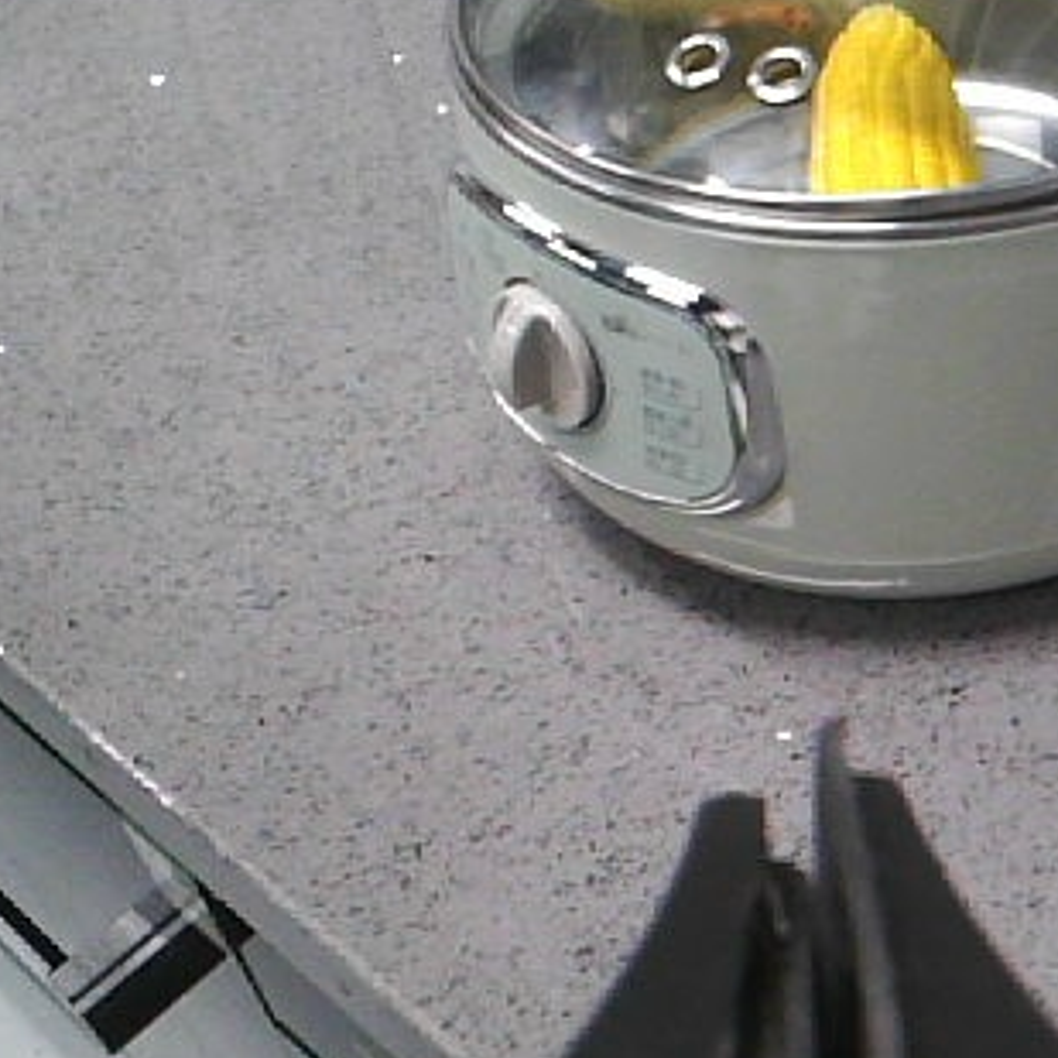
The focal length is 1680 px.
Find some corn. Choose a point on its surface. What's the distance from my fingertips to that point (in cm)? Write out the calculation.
Where the fingertips would meet: pixel (817, 918), depth ≈ 11.7 cm
Corn: pixel (895, 128), depth ≈ 47.7 cm
Ahead = object depth - fingertip depth = 47.7 - 11.7 = 36.0 cm
Right of the fingertips ≈ 3.1 cm
Down from the fingertips ≈ -12.5 cm
Distance = √(ahead² + right² + down²) = √(36.0² + 3.1² + (-12.5)²) = 38.2 cm
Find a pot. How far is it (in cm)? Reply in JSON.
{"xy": [970, 385], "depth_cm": 38.8}
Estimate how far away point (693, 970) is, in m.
0.088
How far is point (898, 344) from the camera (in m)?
0.380
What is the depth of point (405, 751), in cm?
44.1
